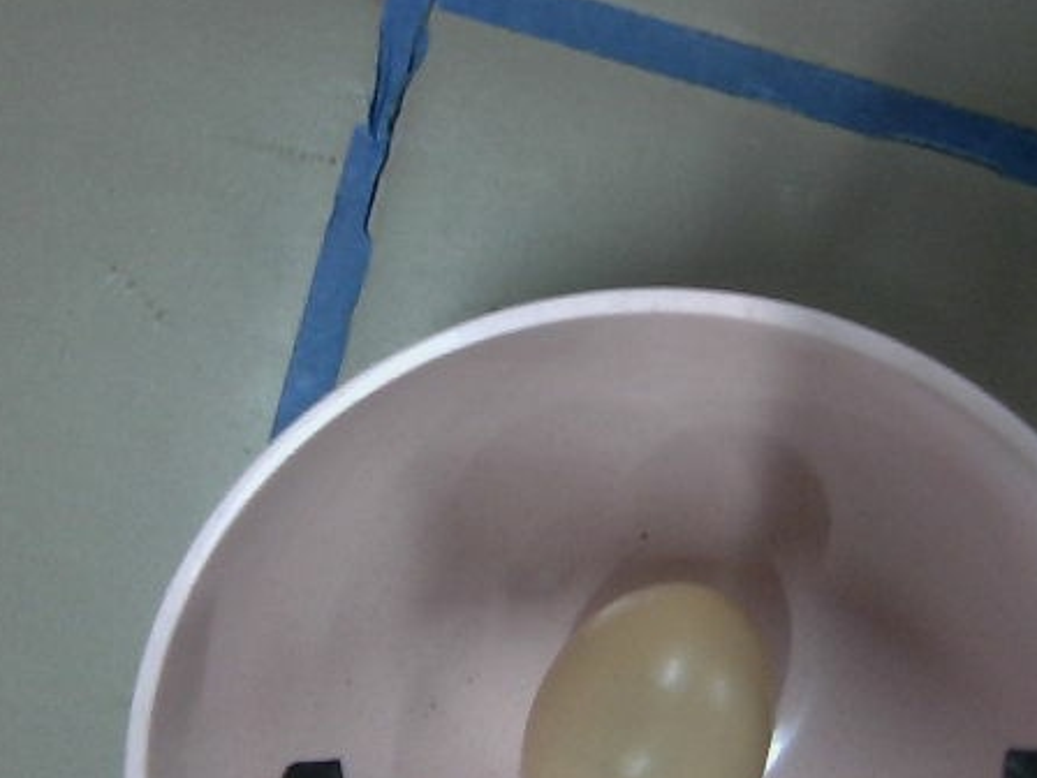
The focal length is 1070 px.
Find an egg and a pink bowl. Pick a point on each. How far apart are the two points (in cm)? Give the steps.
Egg: at (651, 714), depth ≈ 18.2 cm
Pink bowl: at (373, 605), depth ≈ 19.7 cm
Offset in the image plane ≈ 5.2 cm
Depth offset = 19.7 - 18.2 = 1.5 cm
Distance = √(offset in the image plane² + depth offset²) = √(5.2² + 1.5²) = 5.4 cm
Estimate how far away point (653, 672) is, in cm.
18.4
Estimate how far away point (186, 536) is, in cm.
22.0
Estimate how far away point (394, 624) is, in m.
0.20
